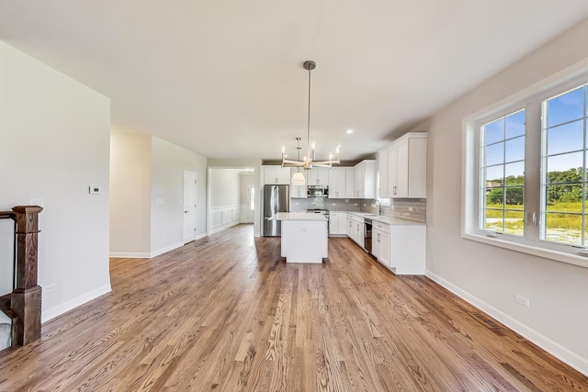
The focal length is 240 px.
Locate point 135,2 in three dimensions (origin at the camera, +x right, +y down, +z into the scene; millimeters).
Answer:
(-1083, -1325, 1649)

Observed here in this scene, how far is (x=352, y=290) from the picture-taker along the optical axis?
335 cm

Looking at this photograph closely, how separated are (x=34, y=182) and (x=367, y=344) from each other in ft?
11.6

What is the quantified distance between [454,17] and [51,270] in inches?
171

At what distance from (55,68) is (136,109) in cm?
109

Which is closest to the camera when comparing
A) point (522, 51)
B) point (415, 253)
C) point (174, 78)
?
point (522, 51)

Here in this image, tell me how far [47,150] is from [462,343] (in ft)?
14.5

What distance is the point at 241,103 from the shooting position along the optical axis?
3324 millimetres

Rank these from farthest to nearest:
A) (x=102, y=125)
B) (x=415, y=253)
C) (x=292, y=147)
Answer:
(x=292, y=147) > (x=415, y=253) > (x=102, y=125)

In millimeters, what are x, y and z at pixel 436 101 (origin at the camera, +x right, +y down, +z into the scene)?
(1940, -1285, 3277)

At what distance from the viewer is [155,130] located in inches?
185

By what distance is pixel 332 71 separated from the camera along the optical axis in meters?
2.48

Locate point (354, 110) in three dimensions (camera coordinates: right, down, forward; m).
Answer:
(0.90, -1.27, 3.59)

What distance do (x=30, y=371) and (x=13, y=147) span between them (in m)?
1.90

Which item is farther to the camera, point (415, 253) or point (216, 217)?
point (216, 217)

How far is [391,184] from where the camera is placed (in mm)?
4723

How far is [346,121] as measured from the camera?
409 cm

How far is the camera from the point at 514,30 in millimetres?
1878

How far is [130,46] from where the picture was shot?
212 cm

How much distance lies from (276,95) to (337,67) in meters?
0.92

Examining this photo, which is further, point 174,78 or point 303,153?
point 303,153

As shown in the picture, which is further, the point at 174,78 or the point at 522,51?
the point at 174,78

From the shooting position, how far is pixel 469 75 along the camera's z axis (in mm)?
2580
